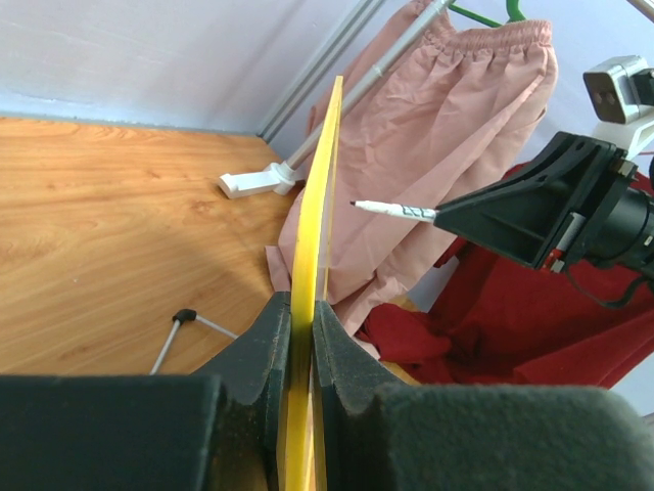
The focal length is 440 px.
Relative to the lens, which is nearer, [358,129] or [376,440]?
[376,440]

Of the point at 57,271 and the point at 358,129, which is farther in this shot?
the point at 358,129

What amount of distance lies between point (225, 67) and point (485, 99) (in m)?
0.396

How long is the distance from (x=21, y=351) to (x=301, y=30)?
68.3 centimetres

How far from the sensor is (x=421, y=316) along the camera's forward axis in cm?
77.4

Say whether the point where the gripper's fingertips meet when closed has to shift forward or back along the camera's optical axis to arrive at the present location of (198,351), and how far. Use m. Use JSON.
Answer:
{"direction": "forward", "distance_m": 0.246}

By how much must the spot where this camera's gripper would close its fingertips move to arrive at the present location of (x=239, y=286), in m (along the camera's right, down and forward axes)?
(-0.092, 0.028, 0.357)

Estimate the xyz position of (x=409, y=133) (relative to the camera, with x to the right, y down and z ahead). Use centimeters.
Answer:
(11.2, -15.3, 61.3)

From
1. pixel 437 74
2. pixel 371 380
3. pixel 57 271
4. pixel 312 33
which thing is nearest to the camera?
pixel 371 380

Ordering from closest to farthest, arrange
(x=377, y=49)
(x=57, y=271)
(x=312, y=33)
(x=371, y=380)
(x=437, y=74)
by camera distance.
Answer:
(x=371, y=380) < (x=57, y=271) < (x=437, y=74) < (x=377, y=49) < (x=312, y=33)

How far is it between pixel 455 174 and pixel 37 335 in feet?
1.414

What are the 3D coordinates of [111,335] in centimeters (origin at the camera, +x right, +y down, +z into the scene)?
(-17.2, 7.1, 34.1)

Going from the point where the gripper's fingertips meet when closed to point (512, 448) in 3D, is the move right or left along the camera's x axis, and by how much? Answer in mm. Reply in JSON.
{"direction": "right", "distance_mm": 22}

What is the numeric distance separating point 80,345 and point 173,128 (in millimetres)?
457

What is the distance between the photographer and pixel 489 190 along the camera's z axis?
0.352 m

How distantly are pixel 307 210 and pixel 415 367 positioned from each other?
577 millimetres

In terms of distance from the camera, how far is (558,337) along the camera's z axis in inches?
24.31

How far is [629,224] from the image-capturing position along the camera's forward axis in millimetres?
322

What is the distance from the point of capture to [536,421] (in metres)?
0.033

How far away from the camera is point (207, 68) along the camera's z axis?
0.658 meters

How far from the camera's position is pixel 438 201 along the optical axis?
1.679ft

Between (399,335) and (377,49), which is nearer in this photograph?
(399,335)

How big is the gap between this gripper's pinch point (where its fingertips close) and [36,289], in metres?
0.273

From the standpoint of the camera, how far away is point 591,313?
606 mm

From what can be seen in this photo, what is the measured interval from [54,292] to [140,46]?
344 millimetres

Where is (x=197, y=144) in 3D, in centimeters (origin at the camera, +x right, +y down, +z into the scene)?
(-20.4, -15.9, 68.5)

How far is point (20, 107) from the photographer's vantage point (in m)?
0.462
